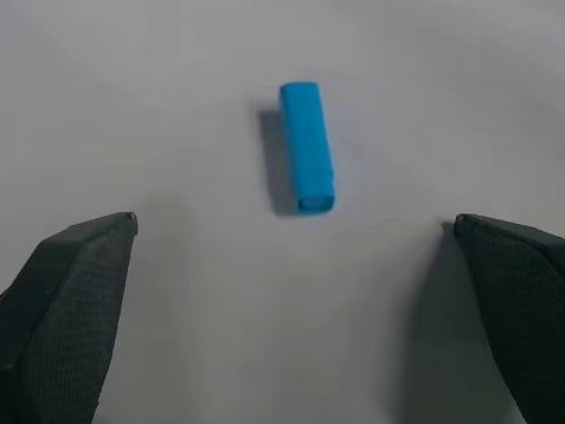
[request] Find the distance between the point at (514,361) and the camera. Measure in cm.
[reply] Around 8.1 cm
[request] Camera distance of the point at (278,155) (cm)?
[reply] Around 11.7 cm
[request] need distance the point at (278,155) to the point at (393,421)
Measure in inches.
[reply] Around 2.5 in
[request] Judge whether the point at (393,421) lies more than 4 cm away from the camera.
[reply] Yes
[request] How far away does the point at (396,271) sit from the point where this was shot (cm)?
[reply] Around 10.2 cm
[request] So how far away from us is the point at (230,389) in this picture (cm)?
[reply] Around 8.9 cm
